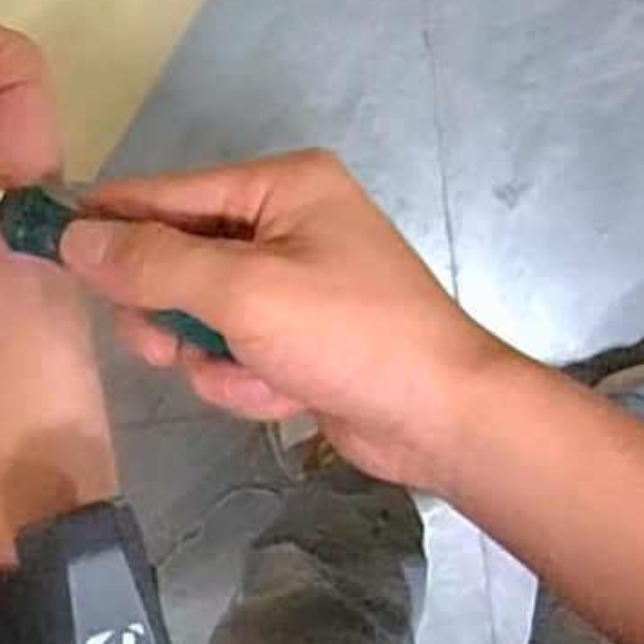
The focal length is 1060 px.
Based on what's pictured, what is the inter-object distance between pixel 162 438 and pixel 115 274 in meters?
0.959

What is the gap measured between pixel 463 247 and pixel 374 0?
0.296 meters

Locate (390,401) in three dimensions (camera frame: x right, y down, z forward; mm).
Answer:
(18, 20, 278)

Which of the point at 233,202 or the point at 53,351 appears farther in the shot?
the point at 53,351

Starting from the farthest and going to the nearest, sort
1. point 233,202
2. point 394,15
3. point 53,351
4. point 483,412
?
point 394,15 > point 53,351 > point 233,202 > point 483,412

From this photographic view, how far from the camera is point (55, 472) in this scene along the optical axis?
1.090 ft

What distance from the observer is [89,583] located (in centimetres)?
28.9

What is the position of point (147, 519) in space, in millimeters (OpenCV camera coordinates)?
(-197, 222, 1214)

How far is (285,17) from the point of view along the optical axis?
1162 millimetres

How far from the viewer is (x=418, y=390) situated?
27.6 cm

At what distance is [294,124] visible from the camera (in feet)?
3.861

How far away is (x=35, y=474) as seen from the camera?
33.1 cm

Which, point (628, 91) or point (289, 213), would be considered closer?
point (289, 213)

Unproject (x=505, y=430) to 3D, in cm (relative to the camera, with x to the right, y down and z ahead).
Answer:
(4.6, 2.7, 27.3)

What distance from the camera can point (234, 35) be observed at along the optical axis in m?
1.155

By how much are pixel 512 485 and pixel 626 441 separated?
0.101 feet

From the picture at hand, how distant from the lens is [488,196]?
1.200 metres

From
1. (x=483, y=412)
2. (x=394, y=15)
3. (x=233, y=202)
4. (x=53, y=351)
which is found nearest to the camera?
(x=483, y=412)

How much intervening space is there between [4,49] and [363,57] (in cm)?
87.9

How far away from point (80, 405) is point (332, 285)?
10.8cm

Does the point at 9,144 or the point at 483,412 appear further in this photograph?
the point at 9,144

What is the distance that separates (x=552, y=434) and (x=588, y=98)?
0.992 metres

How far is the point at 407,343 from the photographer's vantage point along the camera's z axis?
275 millimetres
